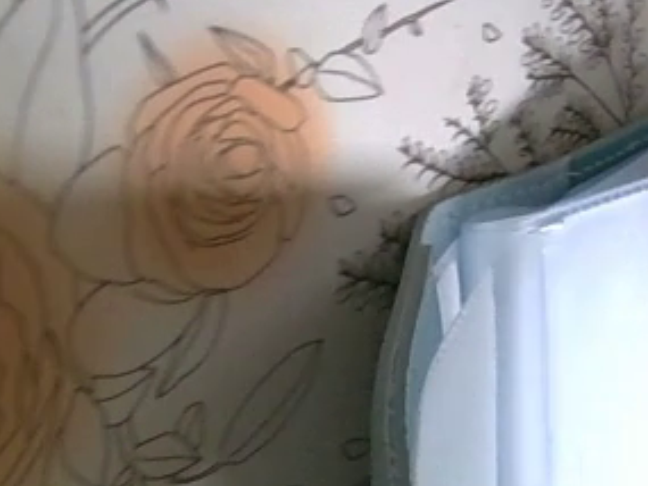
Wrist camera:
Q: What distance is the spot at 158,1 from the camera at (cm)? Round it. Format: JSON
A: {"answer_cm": 9}
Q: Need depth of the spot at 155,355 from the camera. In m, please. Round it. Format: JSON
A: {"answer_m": 0.10}
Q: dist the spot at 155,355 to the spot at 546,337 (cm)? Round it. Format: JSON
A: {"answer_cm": 7}
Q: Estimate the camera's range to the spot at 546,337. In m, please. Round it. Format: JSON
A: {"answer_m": 0.14}
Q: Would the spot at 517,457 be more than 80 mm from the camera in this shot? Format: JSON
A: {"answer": true}
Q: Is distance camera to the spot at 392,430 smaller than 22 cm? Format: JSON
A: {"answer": true}
